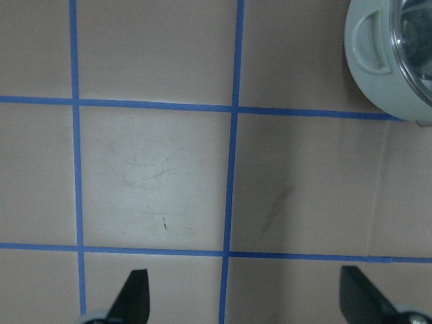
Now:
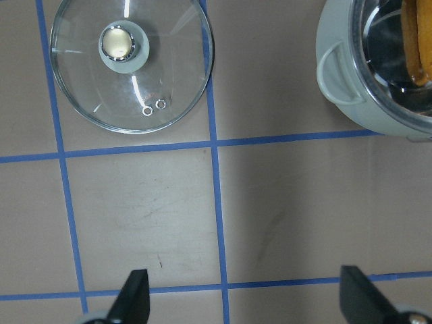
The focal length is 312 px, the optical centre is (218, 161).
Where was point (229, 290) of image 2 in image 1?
[230, 258]
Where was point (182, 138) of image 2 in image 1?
[203, 100]
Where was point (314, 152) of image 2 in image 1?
[331, 130]
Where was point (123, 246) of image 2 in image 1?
[129, 204]
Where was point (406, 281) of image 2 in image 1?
[399, 265]
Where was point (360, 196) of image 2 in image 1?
[369, 178]
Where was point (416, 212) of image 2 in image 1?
[418, 200]
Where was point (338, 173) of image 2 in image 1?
[351, 154]
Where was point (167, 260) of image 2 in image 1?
[171, 222]
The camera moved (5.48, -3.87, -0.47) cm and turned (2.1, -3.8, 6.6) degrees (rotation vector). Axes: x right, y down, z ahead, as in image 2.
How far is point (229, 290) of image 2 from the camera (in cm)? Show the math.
In image 1: (230, 258)
Lens distortion: small
Without the rotation = (230, 258) rotated by (-2.1, 3.8, -6.6) degrees = (263, 268)
Shift in x = 263 - 229 = 34 px
Pixels from centre = 263 - 218 = 45 px
Depth = (focal length * move right - pixels from centre * move ahead) / shift = (312 * 5.48 - 45 * (-0.47)) / 34 = (1709.76 - (-21.15)) / 34 = 1730.91 / 34 = 50.9 cm
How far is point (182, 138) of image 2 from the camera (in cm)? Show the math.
In image 1: (203, 100)
Lens distortion: small
Without the rotation = (203, 100) rotated by (-2.1, 3.8, -6.6) degrees = (217, 113)
Shift in x = 217 - 182 = 35 px
Pixels from centre = 217 - 218 = -1 px
Depth = (focal length * move right - pixels from centre * move ahead) / shift = (312 * 5.48 - (-1) * (-0.47)) / 35 = (1709.76 - 0.47) / 35 = 1709.29 / 35 = 48.8 cm
